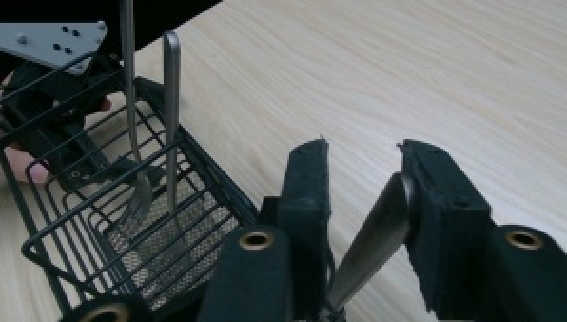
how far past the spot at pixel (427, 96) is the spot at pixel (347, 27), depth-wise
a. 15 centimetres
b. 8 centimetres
b
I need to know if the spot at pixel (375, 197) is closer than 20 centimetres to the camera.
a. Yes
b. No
b
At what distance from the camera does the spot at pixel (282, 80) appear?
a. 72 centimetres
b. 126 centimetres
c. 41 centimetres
c
